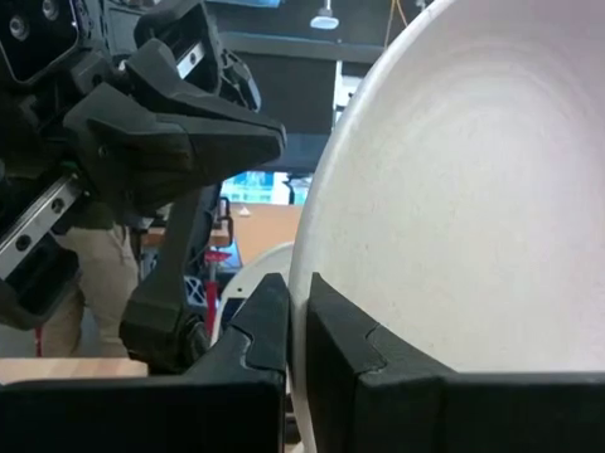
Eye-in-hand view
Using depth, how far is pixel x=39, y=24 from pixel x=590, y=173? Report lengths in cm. 22.8 cm
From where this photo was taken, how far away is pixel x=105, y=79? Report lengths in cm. Somewhere near 17.4 cm.
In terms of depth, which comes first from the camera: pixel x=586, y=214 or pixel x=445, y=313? Going with pixel x=445, y=313.
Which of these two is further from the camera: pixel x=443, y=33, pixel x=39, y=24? Pixel x=39, y=24 is the more distant one.
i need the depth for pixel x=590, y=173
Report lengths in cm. It's 16.8 cm away.
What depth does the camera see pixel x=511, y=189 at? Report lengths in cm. 15.3 cm, roughly.
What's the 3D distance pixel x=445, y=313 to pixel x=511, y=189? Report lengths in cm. That's roughly 5.1 cm.
